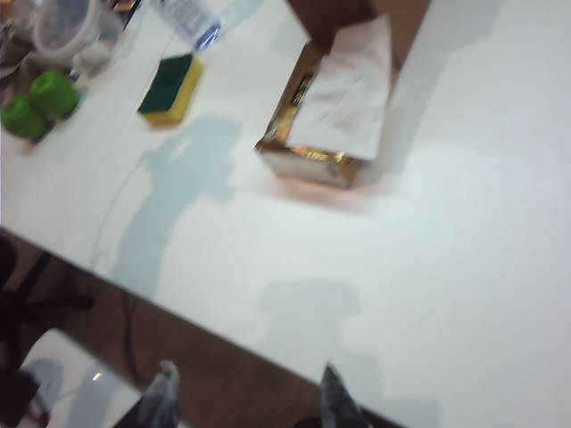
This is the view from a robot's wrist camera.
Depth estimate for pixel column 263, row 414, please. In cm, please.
Somewhere near 117 cm.

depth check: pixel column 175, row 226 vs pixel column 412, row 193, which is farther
I think pixel column 175, row 226.

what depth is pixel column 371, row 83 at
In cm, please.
38 cm, roughly.

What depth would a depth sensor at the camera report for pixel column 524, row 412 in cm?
That's 27 cm.

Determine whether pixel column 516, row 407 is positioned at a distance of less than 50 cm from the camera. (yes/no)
Yes.

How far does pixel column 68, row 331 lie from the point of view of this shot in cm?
About 175 cm from the camera.

